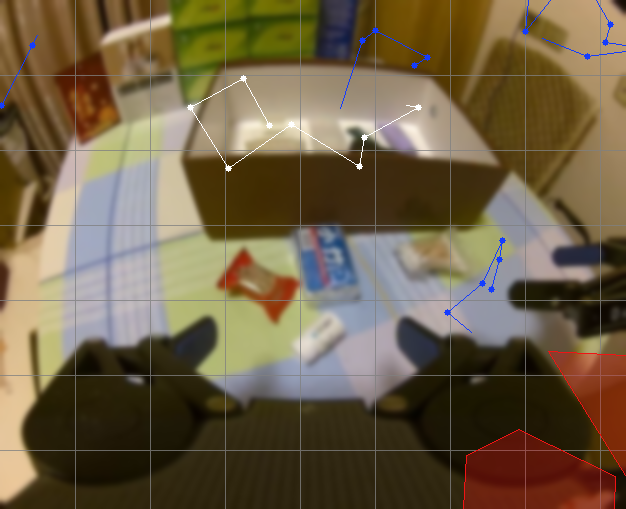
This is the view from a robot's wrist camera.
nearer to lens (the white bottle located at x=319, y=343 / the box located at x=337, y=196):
the white bottle
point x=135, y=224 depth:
33.1 centimetres
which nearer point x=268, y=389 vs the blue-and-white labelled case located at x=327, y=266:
point x=268, y=389
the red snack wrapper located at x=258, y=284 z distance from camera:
26.8 centimetres
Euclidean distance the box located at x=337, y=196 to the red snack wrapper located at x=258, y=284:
11.2 centimetres
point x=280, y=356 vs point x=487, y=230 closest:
point x=280, y=356
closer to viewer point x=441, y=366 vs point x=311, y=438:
point x=311, y=438
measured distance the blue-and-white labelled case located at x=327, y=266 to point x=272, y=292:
5.8 centimetres
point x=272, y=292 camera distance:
27.2 centimetres
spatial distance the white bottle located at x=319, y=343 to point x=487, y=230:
28.9 centimetres
